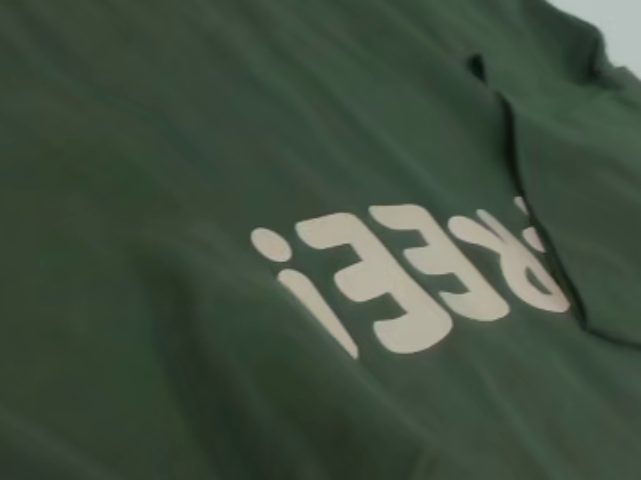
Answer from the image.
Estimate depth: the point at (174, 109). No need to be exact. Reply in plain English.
The point at (174, 109) is at a depth of 35 centimeters.
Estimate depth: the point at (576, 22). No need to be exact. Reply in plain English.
The point at (576, 22) is at a depth of 59 centimeters.
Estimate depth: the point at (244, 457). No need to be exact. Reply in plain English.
The point at (244, 457) is at a depth of 25 centimeters.
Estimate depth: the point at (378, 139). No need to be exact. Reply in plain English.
The point at (378, 139) is at a depth of 41 centimeters.
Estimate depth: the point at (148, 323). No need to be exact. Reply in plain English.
The point at (148, 323) is at a depth of 27 centimeters.
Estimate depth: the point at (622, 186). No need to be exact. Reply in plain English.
The point at (622, 186) is at a depth of 47 centimeters.
